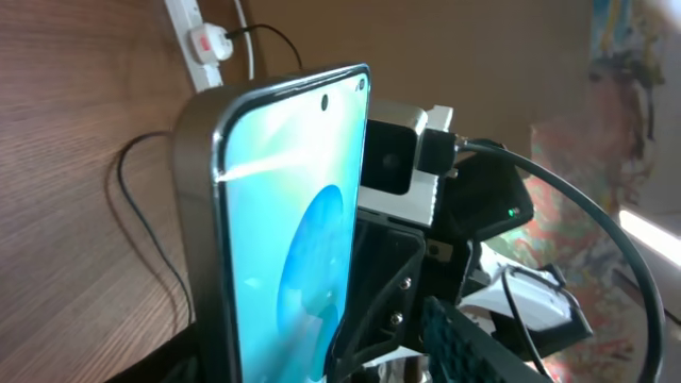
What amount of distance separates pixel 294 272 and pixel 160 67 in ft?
1.418

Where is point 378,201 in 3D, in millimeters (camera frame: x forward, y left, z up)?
(187, -20, -5)

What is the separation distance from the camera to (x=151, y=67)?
0.402m

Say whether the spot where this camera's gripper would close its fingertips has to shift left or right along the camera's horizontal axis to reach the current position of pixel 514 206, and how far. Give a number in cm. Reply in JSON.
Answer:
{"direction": "right", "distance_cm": 11.8}

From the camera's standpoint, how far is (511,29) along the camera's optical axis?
798 mm

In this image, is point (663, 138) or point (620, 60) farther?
point (663, 138)

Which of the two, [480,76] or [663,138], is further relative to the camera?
[663,138]

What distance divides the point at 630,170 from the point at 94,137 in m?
2.969

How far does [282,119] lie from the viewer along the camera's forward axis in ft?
0.206

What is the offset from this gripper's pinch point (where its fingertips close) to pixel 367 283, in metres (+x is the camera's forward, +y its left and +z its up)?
(0.053, -0.012, -0.005)

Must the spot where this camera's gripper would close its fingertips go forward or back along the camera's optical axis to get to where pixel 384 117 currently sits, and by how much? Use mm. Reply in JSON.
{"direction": "forward", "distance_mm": 71}

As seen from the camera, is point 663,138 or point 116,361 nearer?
point 116,361

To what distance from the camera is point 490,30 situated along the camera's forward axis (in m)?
0.799

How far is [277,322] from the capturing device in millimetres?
77

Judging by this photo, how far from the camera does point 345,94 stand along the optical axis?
0.093m

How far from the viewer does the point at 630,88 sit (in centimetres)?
211.0

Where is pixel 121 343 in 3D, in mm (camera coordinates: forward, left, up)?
(292, 187, -129)

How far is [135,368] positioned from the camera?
0.057m

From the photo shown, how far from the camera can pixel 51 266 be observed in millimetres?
246

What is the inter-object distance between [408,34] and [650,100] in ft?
7.378

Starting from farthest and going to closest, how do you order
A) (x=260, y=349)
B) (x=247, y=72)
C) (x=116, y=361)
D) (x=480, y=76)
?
(x=480, y=76), (x=247, y=72), (x=116, y=361), (x=260, y=349)

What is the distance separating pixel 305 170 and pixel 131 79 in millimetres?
378

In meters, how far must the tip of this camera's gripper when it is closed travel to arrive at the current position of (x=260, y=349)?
0.029

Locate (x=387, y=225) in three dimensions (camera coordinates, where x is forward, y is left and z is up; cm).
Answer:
(18.1, -2.4, -1.7)

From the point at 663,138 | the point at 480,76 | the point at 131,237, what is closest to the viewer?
the point at 131,237

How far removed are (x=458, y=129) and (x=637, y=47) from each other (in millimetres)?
1947

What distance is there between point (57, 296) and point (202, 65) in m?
0.351
